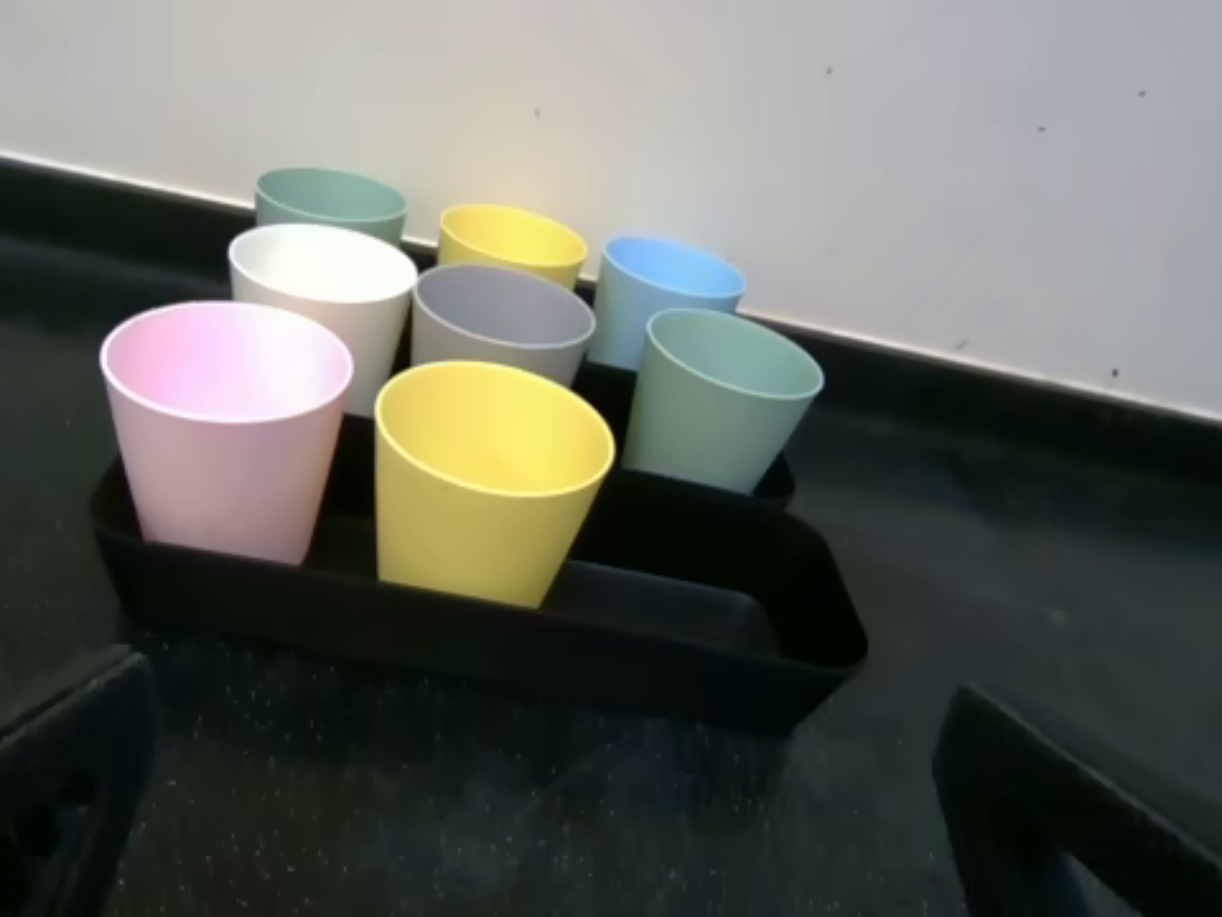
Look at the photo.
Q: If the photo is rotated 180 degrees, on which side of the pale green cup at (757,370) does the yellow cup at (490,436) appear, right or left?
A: Right.
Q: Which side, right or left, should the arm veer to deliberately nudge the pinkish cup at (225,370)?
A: Left.
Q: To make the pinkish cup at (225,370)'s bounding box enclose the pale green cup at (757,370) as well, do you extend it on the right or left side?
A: Right.
